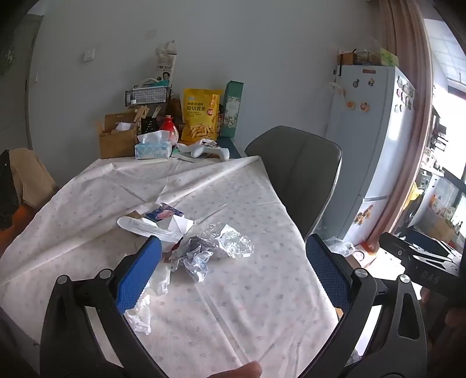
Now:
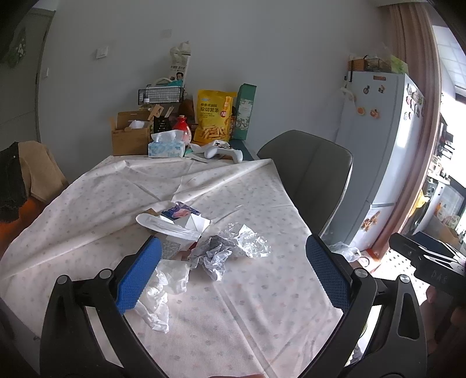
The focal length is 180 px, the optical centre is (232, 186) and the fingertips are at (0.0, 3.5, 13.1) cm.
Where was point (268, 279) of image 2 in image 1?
[251, 280]
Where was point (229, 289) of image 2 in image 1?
[212, 290]
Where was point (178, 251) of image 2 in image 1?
[162, 252]
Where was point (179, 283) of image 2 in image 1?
[160, 285]
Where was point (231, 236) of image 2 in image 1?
[212, 236]
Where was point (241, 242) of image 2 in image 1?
[223, 242]
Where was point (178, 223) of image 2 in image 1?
[160, 225]
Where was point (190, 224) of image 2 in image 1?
[173, 225]
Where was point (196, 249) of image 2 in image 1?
[177, 250]
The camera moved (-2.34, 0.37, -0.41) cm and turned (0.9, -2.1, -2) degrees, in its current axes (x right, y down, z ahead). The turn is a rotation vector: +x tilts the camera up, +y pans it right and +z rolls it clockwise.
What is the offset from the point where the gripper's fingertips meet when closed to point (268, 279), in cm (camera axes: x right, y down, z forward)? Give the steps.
Same point in image 1: (251, 280)
Lens distortion: too large to triangulate
Depth ≈ 26.1 cm
Right of the camera ≈ 5.8 cm
Down from the camera ≈ 15.3 cm
From the fingertips = (right, down, depth) - fingertips = (5.8, 15.3, 26.1) - (0.0, 3.5, 13.1) = (5.8, 11.8, 13.0) cm
Between the fingers? no
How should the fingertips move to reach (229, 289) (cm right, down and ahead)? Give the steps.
Same point in image 1: (212, 290)
Lens distortion: too large to triangulate
Depth ≈ 23.8 cm
Right of the camera ≈ -0.4 cm
Down from the camera ≈ 15.6 cm
From the fingertips = (right, down, depth) - fingertips = (-0.4, 15.6, 23.8) - (0.0, 3.5, 13.1) = (-0.4, 12.1, 10.7) cm
Between the fingers? no
